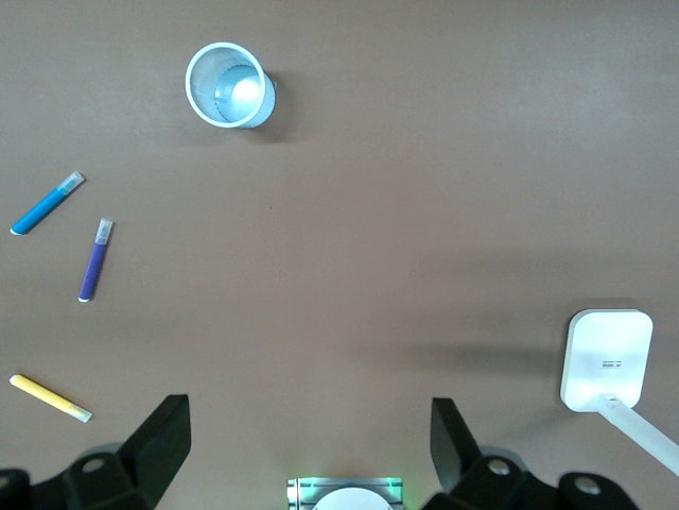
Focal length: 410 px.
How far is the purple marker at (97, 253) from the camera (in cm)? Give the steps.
True size ≈ 12.9 cm
Endpoints: (84, 301), (107, 220)
Apparent size = √((107 − 84)² + (301 − 220)²) = 84 px
Depth = focal length × true size / apparent size = 410 × 12.9 / 84 = 63.0 cm
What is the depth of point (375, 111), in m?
0.556
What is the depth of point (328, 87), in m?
0.549
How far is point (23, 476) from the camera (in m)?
0.110
